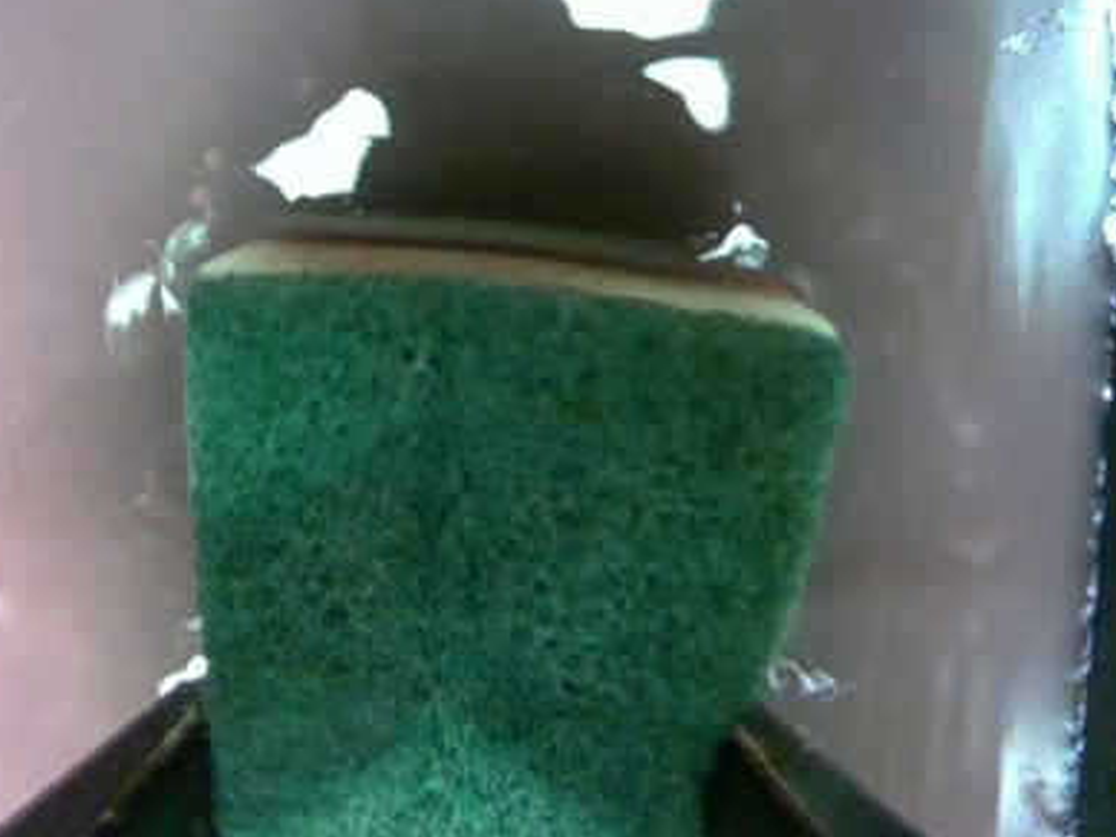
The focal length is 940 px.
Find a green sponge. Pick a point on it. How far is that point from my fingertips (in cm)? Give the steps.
Where the fingertips would meet: at (454, 730), depth ≈ 9.5 cm
Green sponge: at (511, 434), depth ≈ 7.3 cm
Ahead = object depth - fingertip depth = 7.3 - 9.5 = -2.2 cm
Right of the fingertips ≈ 0.5 cm
Down from the fingertips ≈ -3.1 cm
Distance = √(ahead² + right² + down²) = √((-2.2)² + 0.5² + (-3.1)²) = 3.8 cm
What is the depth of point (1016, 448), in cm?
10.3
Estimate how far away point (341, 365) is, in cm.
7.3
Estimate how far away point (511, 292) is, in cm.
7.1
